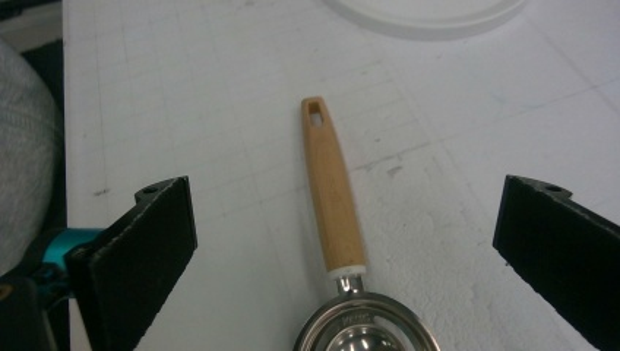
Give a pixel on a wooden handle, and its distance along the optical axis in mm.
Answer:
(335, 198), 180 mm

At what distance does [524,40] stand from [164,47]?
291 mm

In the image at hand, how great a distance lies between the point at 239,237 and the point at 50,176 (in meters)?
0.16

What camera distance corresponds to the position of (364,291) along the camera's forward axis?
0.16m

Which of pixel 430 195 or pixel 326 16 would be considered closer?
pixel 430 195

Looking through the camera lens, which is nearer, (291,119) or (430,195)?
(430,195)

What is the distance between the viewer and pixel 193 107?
0.23m

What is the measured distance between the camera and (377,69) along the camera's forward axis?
0.793 feet

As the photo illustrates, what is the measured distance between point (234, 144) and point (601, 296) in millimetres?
197

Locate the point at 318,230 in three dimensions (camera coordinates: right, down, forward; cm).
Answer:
(0.5, 3.1, 18.0)

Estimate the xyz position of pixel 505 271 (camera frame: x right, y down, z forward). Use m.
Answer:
(0.109, 0.054, 0.176)

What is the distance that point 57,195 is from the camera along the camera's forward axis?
0.23 metres

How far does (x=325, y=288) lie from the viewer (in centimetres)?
17.7

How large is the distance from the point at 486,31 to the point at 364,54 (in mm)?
100

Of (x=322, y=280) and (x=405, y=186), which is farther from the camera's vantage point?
(x=405, y=186)

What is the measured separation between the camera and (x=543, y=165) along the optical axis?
0.20m

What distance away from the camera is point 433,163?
206 mm

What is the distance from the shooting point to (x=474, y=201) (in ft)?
0.64
